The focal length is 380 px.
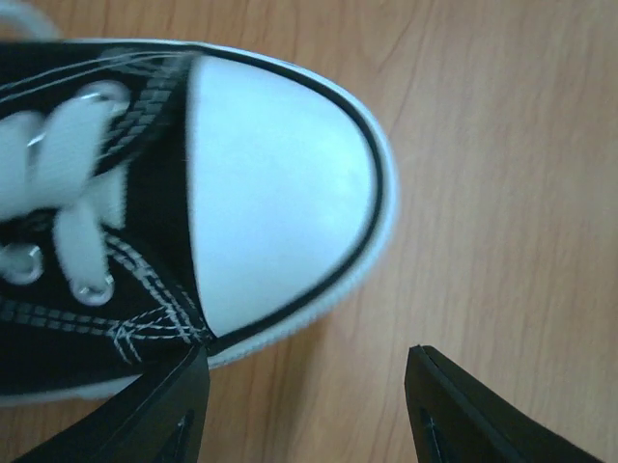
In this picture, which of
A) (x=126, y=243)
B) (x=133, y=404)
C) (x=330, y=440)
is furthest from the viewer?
(x=330, y=440)

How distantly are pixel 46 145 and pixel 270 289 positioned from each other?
0.196ft

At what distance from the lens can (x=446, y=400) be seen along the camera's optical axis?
7.3cm

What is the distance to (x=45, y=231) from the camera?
8.5 cm

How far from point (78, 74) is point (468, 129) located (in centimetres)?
12.5

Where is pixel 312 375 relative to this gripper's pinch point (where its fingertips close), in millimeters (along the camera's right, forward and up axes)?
(2, 31, -13)

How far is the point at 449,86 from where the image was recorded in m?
0.138

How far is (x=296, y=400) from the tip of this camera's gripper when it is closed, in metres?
0.037

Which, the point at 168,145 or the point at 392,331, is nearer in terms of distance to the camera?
the point at 168,145

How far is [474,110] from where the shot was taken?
13.9cm

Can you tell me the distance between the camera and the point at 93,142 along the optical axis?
0.086m

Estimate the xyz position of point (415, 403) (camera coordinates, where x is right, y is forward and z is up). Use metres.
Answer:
(0.027, 0.093, -0.042)

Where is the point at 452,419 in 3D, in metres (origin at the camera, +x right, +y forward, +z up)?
(0.028, 0.072, -0.036)

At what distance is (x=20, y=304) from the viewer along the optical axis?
0.282 feet

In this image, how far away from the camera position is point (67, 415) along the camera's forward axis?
0.368ft

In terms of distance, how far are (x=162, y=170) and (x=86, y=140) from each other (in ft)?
0.058

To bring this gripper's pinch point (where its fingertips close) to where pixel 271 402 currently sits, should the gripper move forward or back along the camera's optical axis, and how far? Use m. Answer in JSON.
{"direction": "forward", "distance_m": 0.029}

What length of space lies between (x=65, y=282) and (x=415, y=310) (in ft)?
0.351

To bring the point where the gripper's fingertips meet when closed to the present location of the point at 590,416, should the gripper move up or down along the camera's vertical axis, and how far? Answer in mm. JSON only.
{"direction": "down", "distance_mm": 38}

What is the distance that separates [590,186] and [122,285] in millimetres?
171

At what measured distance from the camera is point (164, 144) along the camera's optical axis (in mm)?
90

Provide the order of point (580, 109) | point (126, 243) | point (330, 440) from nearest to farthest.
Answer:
point (126, 243) < point (330, 440) < point (580, 109)

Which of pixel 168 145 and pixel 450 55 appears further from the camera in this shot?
pixel 450 55

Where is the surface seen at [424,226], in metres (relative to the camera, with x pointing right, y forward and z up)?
(0.043, 0.135, 0.003)

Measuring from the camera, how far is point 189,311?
0.301ft

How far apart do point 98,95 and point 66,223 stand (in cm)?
3.1

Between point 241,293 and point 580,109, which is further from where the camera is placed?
point 580,109
